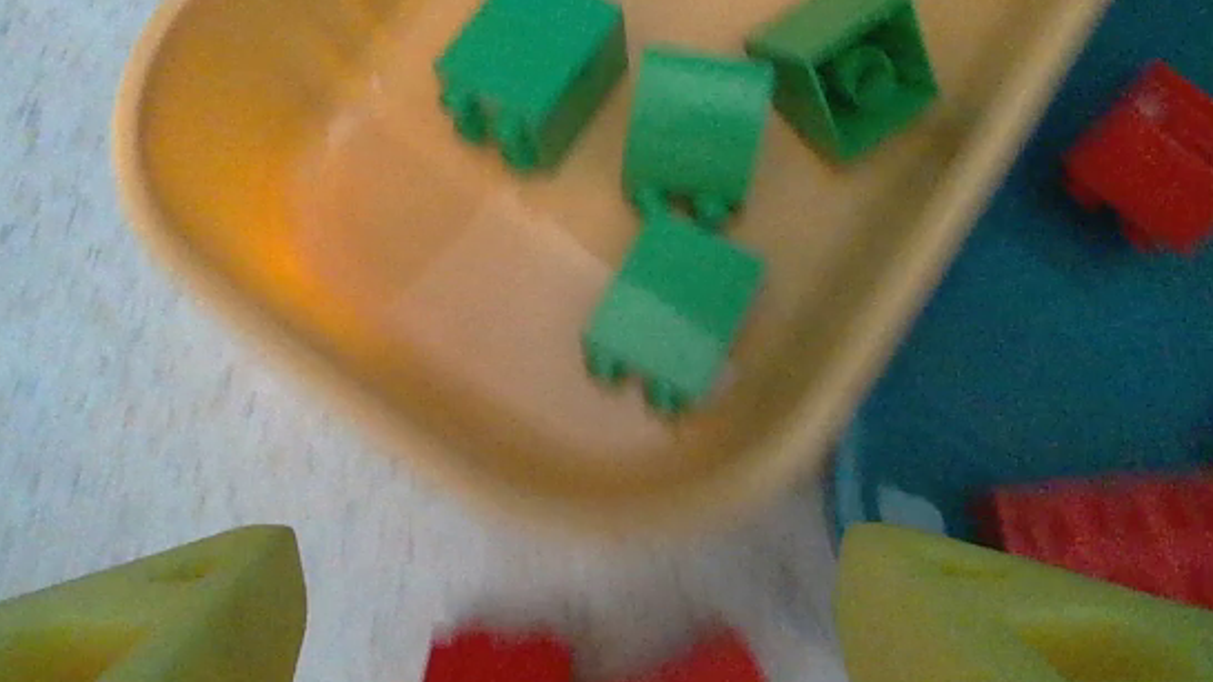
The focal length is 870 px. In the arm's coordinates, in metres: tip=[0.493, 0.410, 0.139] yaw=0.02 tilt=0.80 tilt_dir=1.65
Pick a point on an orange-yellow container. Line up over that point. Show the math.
Orange-yellow container: at (196, 147)
Going straight down, the gripper lands at: (599, 556)
Offset right in the picture: about -0.089 m
Offset up in the picture: about 0.090 m
Picture right, in the arm's axes = (cos(yaw), sin(yaw)) = (cos(0.02), sin(0.02)) = (1.000, 0.020)
Picture up, in the arm's axes = (-sin(yaw), cos(yaw)) = (-0.020, 1.000)
Move = offset right * picture right + offset up * picture up = -0.089 * (1.000, 0.020) + 0.090 * (-0.020, 1.000) = (-0.091, 0.088) m
Goal = tip + move = (0.493, 0.410) + (-0.091, 0.088) = (0.402, 0.498) m
Length of the move = sqrt((-0.091)^2 + 0.088^2) = 0.127 m
Lined up already (within 0.02 m)? 0.127 >= 0.02, so no
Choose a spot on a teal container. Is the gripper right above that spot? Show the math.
Teal container: at (1040, 347)
Going straight down, the gripper lands at: (599, 556)
Offset right in the picture: about 0.109 m
Offset up in the picture: about 0.047 m
Picture right, in the arm's axes = (cos(yaw), sin(yaw)) = (cos(0.02), sin(0.02)) = (1.000, 0.020)
Picture up, in the arm's axes = (-sin(yaw), cos(yaw)) = (-0.020, 1.000)
Move = offset right * picture right + offset up * picture up = 0.109 * (1.000, 0.020) + 0.047 * (-0.020, 1.000) = (0.108, 0.049) m
Goal = tip + move = (0.493, 0.410) + (0.108, 0.049) = (0.601, 0.459) m
Length of the move = sqrt(0.108^2 + 0.049^2) = 0.119 m
Lined up (within 0.02 m)? 0.119 >= 0.02, so no
